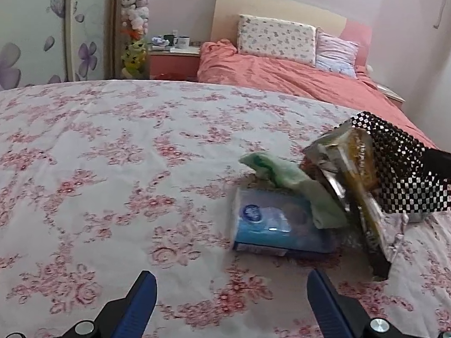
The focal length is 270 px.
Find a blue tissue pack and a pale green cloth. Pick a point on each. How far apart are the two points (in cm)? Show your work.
Blue tissue pack: pixel (274, 223), depth ≈ 19.0 cm
Pale green cloth: pixel (283, 173), depth ≈ 20.4 cm
Gap across the image ≈ 4.0 cm
Depth gap = 20.4 - 19.0 = 1.4 cm
Total distance = √(gap across the image² + depth gap²) = √(4.0² + 1.4²) = 4.2 cm
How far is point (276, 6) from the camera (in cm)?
180.3
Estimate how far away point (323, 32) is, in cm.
192.8
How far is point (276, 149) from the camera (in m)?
0.31
